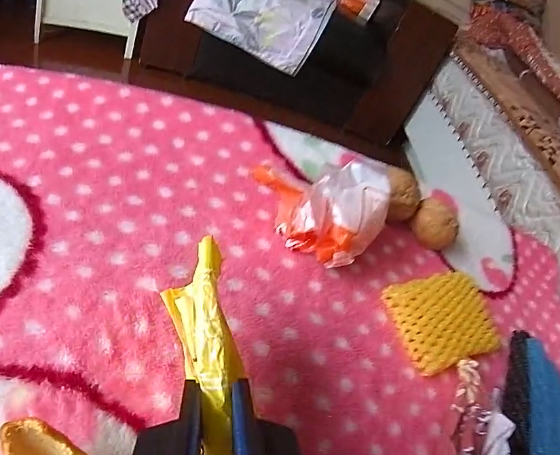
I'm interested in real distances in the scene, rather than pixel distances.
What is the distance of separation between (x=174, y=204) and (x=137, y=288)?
0.187ft

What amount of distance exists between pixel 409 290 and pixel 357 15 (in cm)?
144.8

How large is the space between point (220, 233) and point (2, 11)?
6.139 feet

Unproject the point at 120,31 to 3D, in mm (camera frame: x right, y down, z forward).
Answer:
(-504, -680, 1231)

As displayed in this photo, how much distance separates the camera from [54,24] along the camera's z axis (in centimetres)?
120.8

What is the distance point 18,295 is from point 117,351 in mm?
49

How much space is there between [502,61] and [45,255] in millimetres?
1637

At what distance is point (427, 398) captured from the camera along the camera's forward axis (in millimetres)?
196

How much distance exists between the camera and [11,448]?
0.305 ft

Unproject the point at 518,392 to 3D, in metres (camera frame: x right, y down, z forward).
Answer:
(0.141, 0.086, 0.199)

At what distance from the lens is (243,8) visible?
109.9 cm

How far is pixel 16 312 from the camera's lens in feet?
0.464

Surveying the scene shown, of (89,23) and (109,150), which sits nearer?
(109,150)

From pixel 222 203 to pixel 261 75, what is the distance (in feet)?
3.750

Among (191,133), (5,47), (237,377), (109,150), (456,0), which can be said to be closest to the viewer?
(237,377)

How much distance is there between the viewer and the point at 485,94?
100.6 centimetres

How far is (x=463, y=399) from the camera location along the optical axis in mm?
189

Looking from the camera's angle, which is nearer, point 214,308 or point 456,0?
point 214,308

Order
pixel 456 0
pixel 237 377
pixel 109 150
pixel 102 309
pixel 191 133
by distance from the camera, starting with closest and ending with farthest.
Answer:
pixel 237 377
pixel 102 309
pixel 109 150
pixel 191 133
pixel 456 0

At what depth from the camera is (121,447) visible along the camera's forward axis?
0.411 feet

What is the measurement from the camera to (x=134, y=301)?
0.168 m

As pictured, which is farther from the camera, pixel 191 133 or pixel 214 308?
pixel 191 133

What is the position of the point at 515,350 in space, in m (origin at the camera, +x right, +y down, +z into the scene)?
(0.154, 0.071, 0.230)
